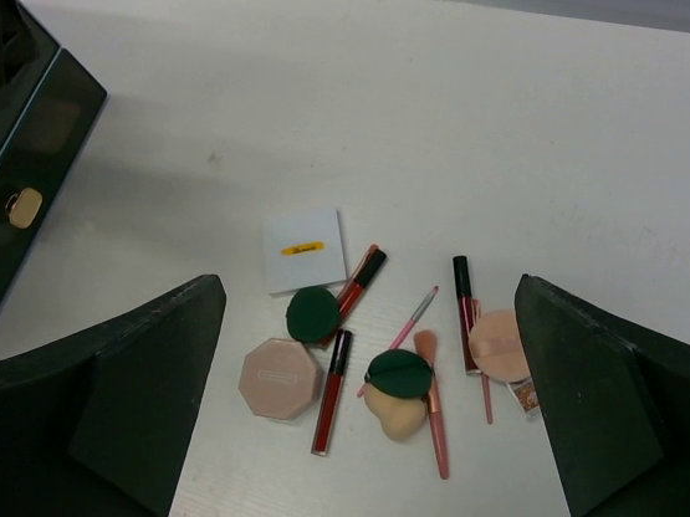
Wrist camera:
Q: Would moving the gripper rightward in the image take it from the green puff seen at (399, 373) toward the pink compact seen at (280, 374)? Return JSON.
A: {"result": "no"}
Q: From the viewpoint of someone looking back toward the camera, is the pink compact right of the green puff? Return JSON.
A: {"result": "yes"}
